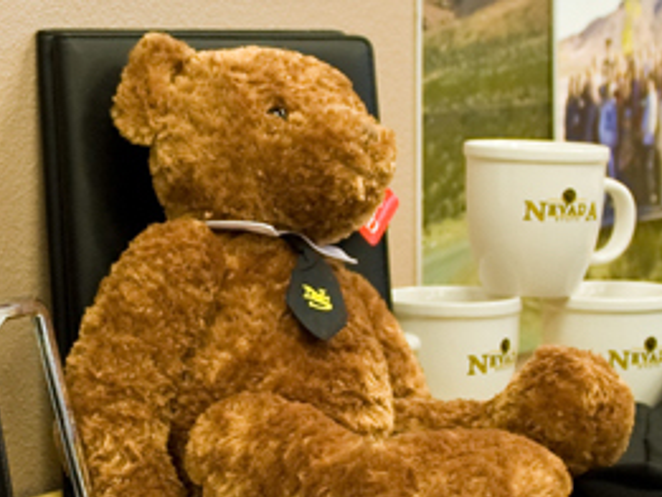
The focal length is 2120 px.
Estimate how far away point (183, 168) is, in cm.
126.3
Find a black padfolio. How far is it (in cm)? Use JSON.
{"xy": [120, 166], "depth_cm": 132.4}
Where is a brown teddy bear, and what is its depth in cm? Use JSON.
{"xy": [265, 374], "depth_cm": 124.9}
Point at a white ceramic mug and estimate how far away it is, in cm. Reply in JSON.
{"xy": [541, 214], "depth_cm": 151.4}
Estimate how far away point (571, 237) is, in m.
1.525
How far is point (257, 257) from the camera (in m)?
1.273
